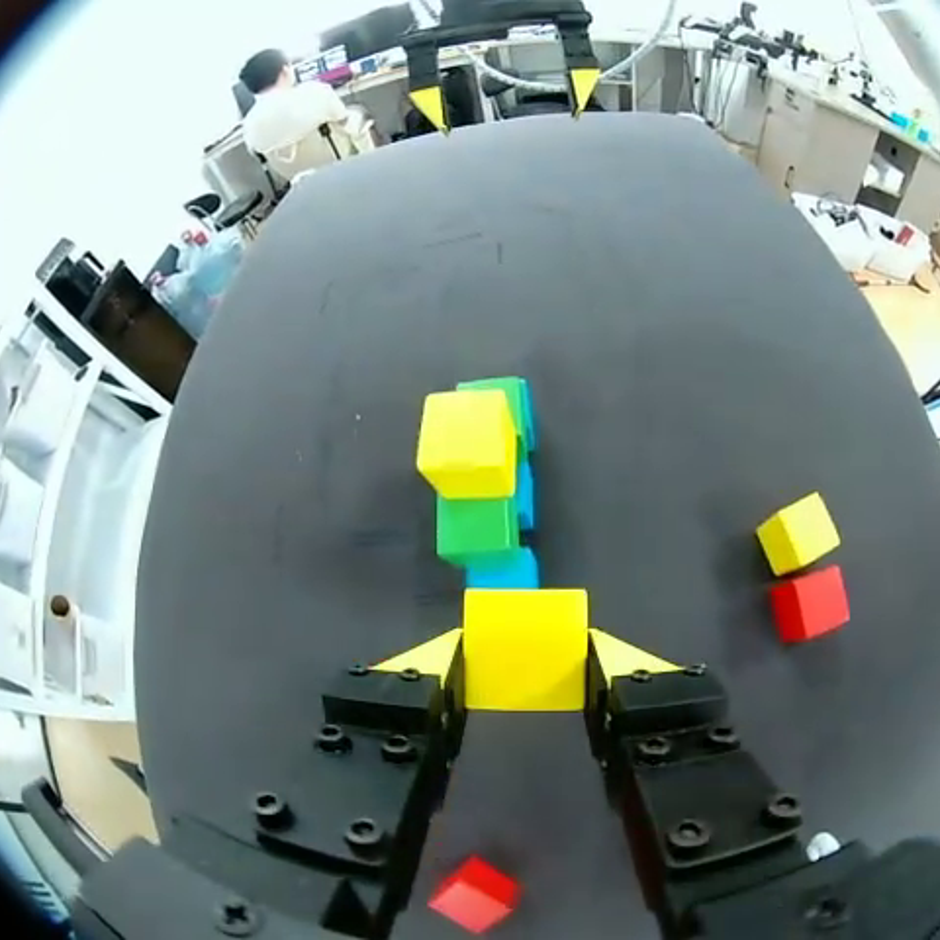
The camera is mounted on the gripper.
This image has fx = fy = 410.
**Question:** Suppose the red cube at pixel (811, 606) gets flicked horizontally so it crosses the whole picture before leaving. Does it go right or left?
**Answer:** left

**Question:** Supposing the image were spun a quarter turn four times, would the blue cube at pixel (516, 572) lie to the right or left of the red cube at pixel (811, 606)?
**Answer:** left

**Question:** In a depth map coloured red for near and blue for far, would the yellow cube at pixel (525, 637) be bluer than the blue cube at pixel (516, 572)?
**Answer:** no

